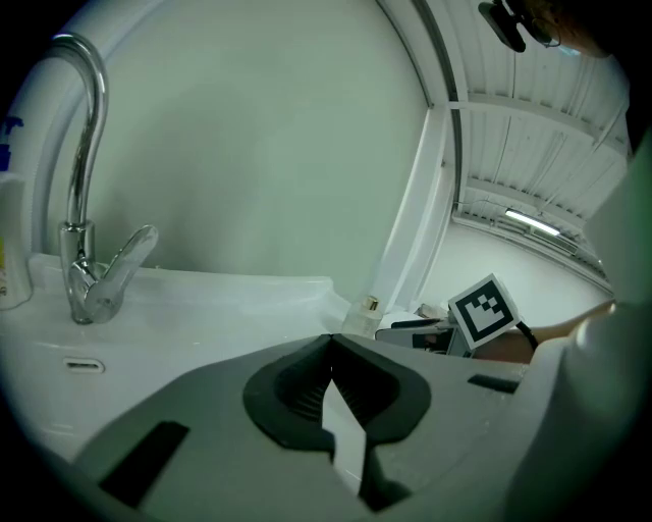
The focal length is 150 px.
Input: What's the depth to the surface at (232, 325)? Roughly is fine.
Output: The distance between the lens and the surface at (232, 325) is 21cm.
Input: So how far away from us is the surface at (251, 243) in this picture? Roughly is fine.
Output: Along the camera's viewing axis, the surface at (251, 243) is 40cm out.
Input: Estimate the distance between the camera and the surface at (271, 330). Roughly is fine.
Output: The camera's distance to the surface at (271, 330) comes out to 24cm.
